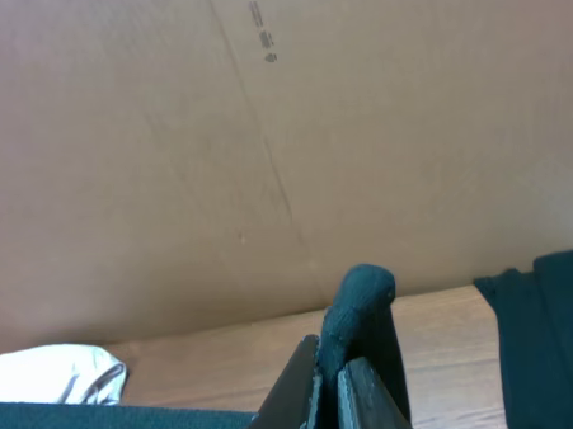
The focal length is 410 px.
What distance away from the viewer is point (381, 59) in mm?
539

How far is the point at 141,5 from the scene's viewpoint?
50.4cm

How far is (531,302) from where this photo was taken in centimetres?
72.1

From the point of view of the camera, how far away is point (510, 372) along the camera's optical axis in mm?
644

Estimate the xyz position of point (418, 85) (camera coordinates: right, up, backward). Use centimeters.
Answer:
(18.7, 18.2, -56.3)

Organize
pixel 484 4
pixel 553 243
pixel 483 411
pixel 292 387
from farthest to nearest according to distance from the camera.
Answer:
pixel 553 243
pixel 483 411
pixel 484 4
pixel 292 387

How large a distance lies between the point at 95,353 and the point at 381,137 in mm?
718

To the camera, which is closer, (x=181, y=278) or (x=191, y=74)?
(x=191, y=74)

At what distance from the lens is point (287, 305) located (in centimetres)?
88.3

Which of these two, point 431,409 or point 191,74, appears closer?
point 191,74

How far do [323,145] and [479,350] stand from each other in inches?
17.88

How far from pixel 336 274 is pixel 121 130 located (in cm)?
46.2

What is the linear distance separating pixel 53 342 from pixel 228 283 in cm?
45.1

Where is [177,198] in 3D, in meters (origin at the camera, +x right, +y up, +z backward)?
(-0.176, 0.026, -0.696)

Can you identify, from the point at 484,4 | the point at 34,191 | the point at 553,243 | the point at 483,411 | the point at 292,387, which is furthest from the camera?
the point at 553,243

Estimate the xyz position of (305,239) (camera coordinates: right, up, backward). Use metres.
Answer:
(0.037, -0.045, -0.759)

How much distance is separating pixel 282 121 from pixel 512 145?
36.7 centimetres

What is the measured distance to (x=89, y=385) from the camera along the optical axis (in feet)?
2.729

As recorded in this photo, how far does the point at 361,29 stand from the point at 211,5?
7.37 inches

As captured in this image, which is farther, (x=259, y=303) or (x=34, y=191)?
(x=259, y=303)

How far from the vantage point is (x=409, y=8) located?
0.497 meters

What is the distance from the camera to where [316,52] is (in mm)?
537

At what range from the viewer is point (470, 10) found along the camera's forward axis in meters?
0.496
